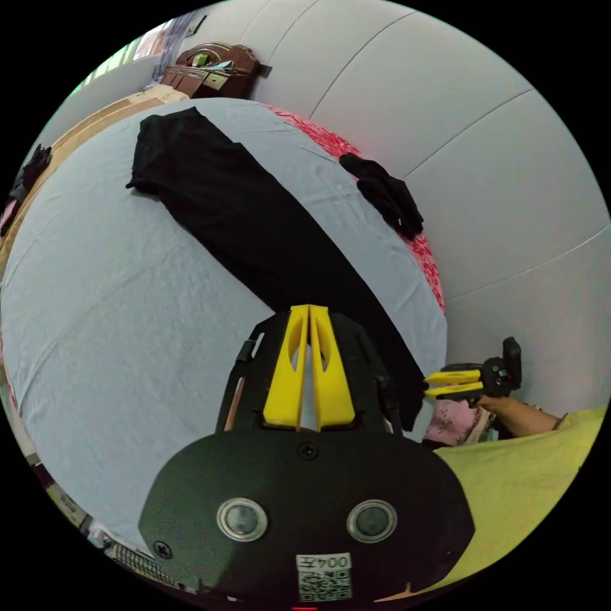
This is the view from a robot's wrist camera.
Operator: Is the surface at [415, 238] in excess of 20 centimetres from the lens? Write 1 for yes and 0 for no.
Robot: 1
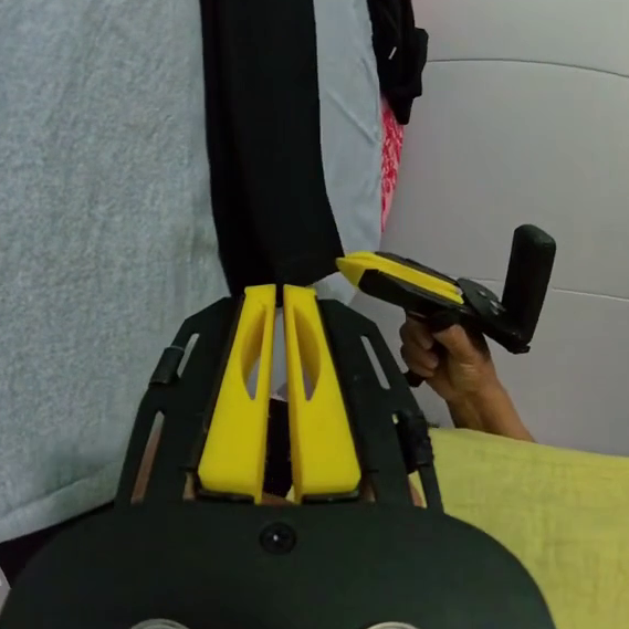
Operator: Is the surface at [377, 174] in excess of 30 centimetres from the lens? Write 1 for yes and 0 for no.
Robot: 1
